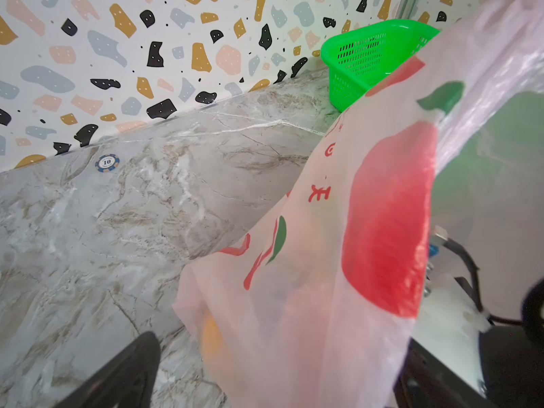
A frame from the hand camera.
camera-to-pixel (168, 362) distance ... 0.259 m
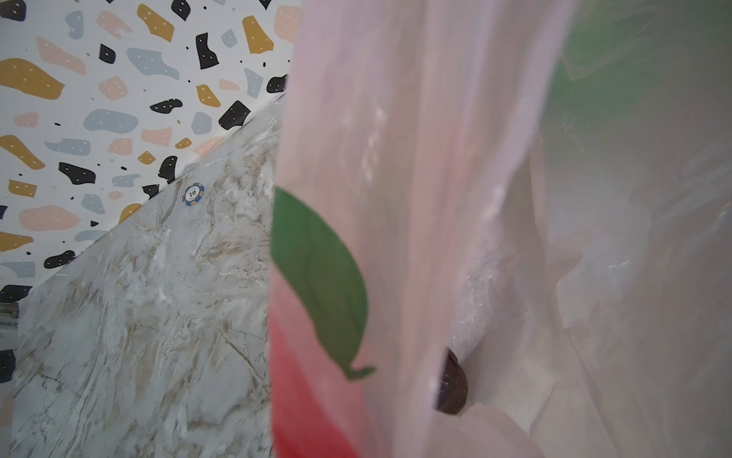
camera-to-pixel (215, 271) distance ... 0.357 m
